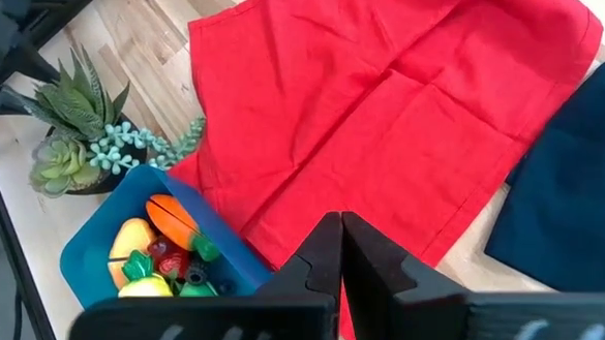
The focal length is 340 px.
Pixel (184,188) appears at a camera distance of 32.3 cm.
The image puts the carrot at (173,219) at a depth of 31.6 cm.
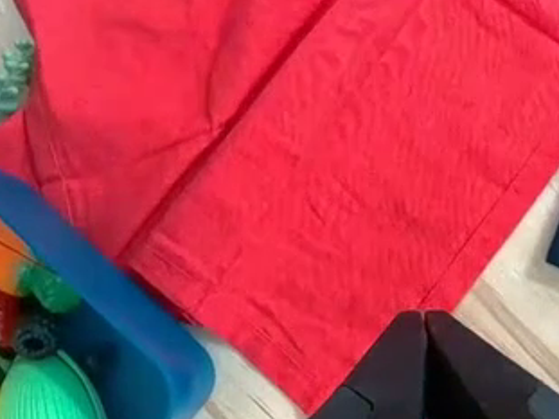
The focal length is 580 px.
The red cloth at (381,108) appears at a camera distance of 29.6 cm.
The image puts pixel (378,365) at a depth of 7.8 cm.
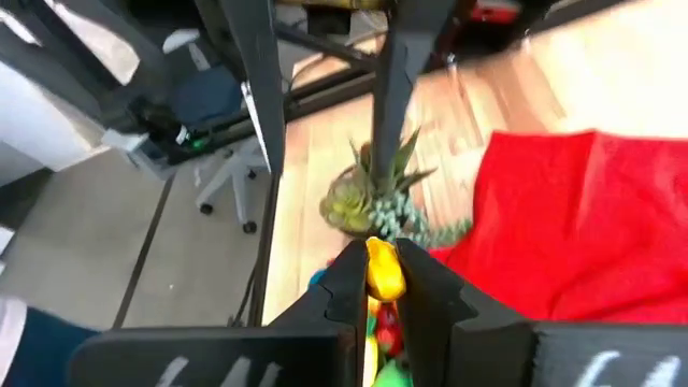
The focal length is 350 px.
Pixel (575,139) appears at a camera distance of 39.9 cm.
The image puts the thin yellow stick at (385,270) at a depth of 8.8 cm.
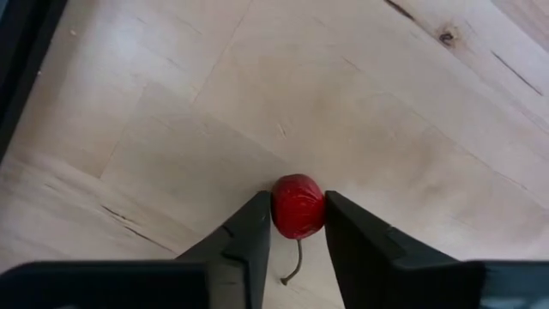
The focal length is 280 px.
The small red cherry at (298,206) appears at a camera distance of 10.0 cm.
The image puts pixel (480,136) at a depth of 11.2 cm.
